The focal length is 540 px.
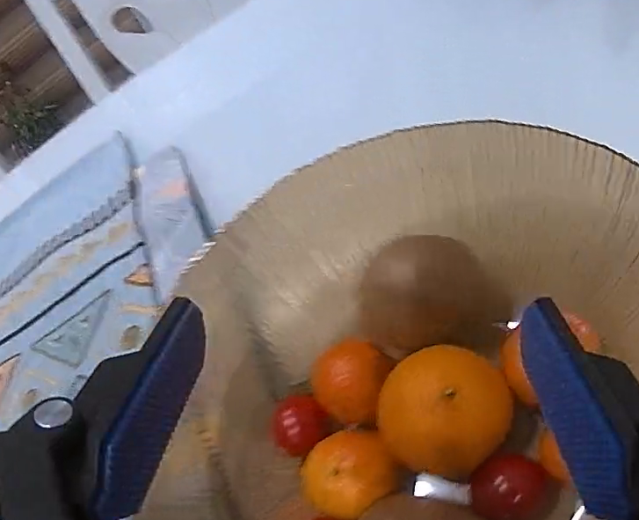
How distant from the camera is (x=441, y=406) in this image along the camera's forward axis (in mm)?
208

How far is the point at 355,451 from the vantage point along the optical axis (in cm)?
23.3

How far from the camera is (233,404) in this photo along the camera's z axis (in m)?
0.281

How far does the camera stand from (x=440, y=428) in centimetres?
20.8

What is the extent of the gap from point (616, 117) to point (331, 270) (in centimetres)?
20.5

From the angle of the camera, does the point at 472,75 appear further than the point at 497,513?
Yes

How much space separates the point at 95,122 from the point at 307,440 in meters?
0.433

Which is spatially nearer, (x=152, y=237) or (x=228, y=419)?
(x=228, y=419)

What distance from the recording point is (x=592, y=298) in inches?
9.27

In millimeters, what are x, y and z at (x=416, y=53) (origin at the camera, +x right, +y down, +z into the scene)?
(76, -162, 401)

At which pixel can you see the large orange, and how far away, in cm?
[445,411], 20.8 cm

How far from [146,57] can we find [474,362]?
569mm

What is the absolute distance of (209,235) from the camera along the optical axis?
1.236 feet

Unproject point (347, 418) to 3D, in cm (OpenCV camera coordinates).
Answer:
(1.2, 7.6, 25.2)

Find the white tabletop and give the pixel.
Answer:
[535, 46]

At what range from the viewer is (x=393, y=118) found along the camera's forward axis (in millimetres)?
371

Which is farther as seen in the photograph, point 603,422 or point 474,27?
point 474,27

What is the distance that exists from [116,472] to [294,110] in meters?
0.372

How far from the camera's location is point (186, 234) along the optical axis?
370mm
